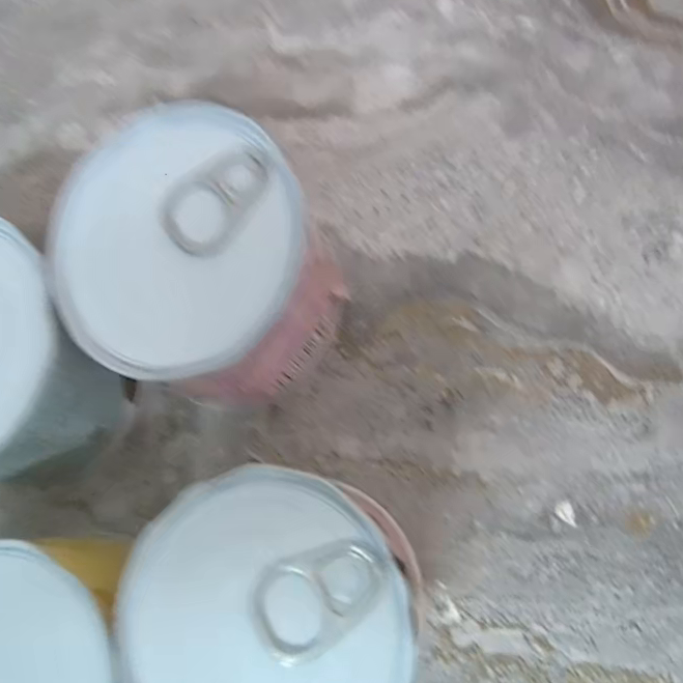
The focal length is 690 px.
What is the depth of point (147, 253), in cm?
19.4
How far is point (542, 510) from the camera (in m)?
0.217
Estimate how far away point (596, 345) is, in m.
0.222
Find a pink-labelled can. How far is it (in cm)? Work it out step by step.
Pixel: (196, 275)
Edge pixels: (85, 350), (298, 183)
Size in the image = sqrt((298 - 85)**2 + (350 - 183)**2) = 271 px
Actual size ~ 7.2 cm
Depth = focal length * actual size / size in the image = 690 * 7.2 / 271 = 18.3 cm
